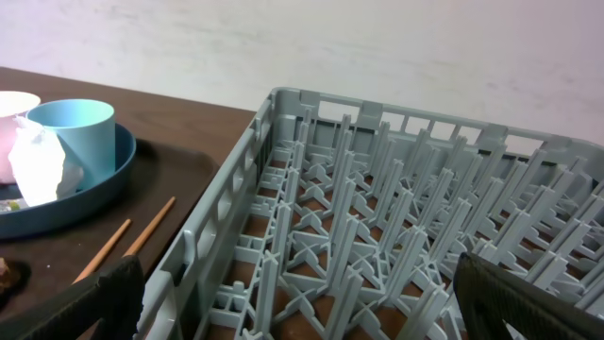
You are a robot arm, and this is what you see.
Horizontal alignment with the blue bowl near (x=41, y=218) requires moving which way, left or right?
left
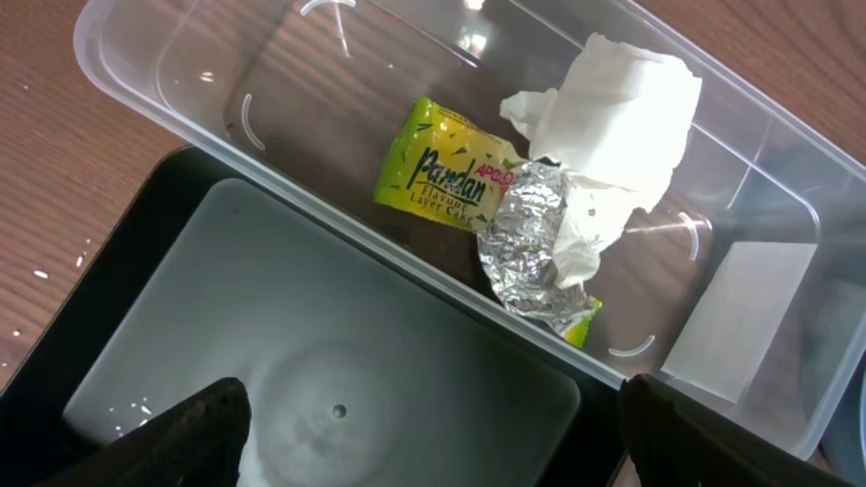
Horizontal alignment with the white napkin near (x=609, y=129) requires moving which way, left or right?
right
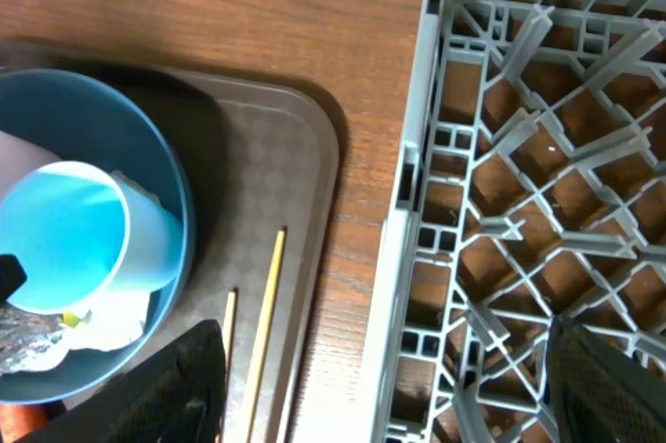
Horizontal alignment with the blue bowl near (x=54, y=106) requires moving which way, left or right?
left
